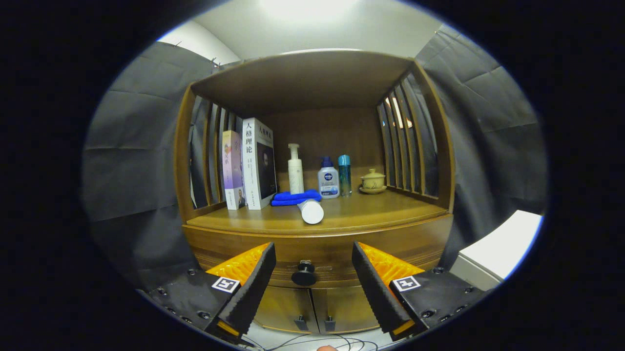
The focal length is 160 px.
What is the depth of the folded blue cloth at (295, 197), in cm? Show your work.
Physical size: about 13.0 cm
Edge pixels: (273, 199), (320, 195)
Size in pixels = sqrt((320 - 273)^2 + (199 - 195)^2) = 47 px
Distance = focal length * physical size / size in pixels = 160 * 13.0 / 47 = 44.3 cm
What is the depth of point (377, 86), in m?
0.371
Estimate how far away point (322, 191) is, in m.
0.468
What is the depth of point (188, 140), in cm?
26.9
